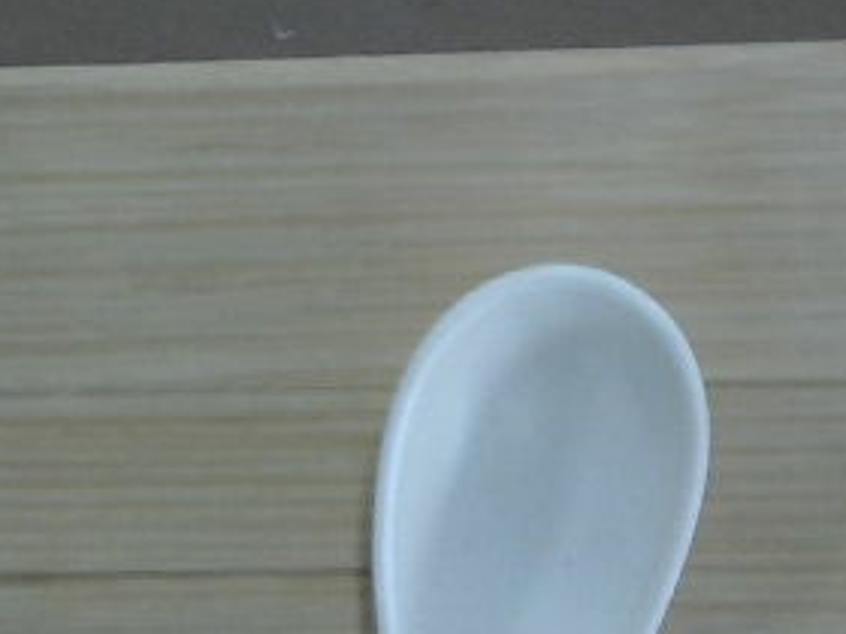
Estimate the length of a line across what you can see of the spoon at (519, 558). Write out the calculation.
Real size ≈ 3.8 cm
Opposite edges: (373, 558), (684, 558)
Apparent size = 684 − 373 = 311 px
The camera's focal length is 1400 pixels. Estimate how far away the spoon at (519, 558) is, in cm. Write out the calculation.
Distance from the camera = focal length × real size / apparent size = 1400 × 3.8 / 311 = 17.1 cm
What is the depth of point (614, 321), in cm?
16.7
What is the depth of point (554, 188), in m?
0.172
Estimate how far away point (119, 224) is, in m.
0.175
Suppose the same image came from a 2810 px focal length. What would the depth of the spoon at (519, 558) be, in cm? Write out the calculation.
Distance from the camera = focal length × real size / apparent size = 2810 × 3.8 / 311 = 34.3 cm
